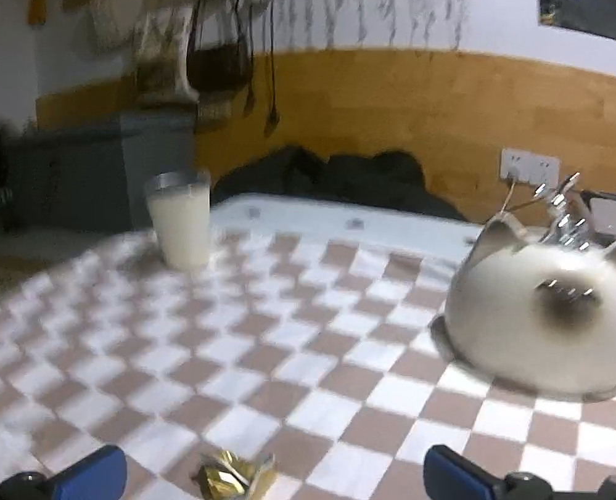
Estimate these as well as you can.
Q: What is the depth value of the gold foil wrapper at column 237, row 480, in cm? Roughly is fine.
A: roughly 23cm
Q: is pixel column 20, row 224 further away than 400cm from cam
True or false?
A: false
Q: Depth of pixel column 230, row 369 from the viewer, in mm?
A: roughly 351mm
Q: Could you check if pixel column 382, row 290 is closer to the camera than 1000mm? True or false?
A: true
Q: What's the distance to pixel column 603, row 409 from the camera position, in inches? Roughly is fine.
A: roughly 11in
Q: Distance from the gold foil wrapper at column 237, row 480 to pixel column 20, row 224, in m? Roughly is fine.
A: roughly 1.81m
